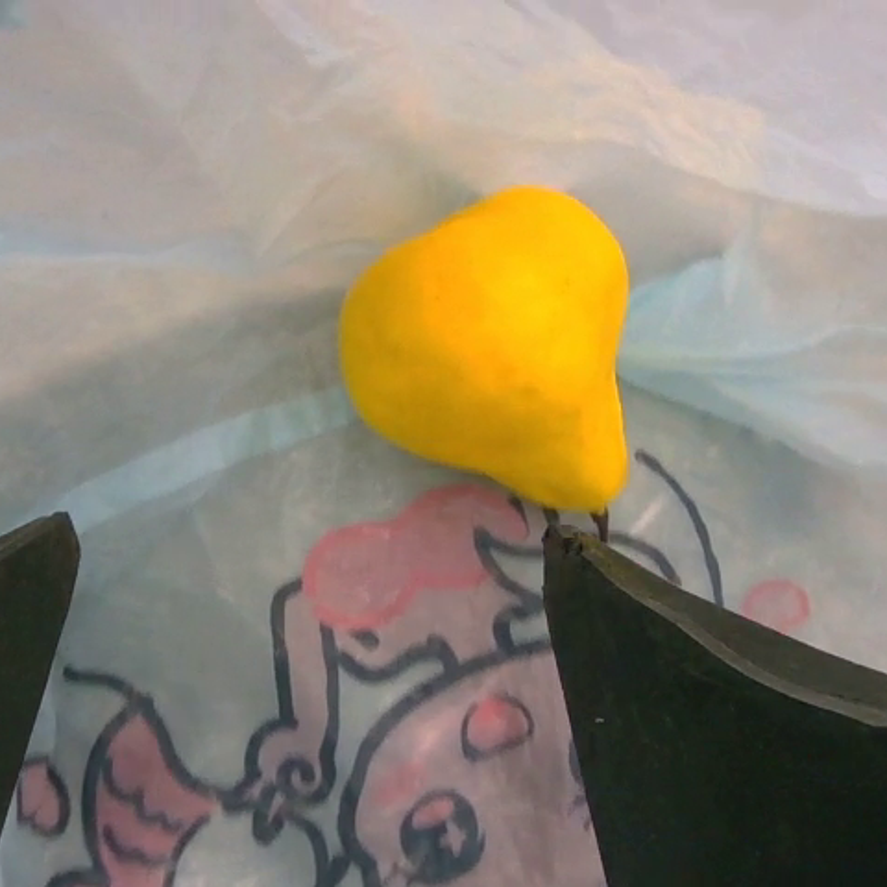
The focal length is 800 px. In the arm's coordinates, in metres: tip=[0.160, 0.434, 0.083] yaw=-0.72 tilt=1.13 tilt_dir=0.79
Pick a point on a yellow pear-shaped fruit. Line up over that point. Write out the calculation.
Yellow pear-shaped fruit: pixel (479, 331)
Going straight down, the gripper lands at: (281, 577)
Gap right in the picture ≈ 0.039 m
Gap up in the picture ≈ 0.049 m
Picture right, in the arm's axes = (cos(yaw), sin(yaw)) = (cos(-0.72), sin(-0.72)) = (0.752, -0.659)
Picture up, in the arm's axes = (-sin(yaw), cos(yaw)) = (0.659, 0.752)
Move = gap right × picture right + gap up × picture up = 0.039 × (0.752, -0.659) + 0.049 × (0.659, 0.752) = (0.062, 0.011) m
New position = tip + move = (0.160, 0.434) + (0.062, 0.011) = (0.222, 0.445) m
Length of the move = √(0.062² + 0.011²) = 0.063 m
Already lined up (within 0.02 m)? 0.063 ≥ 0.02, so no
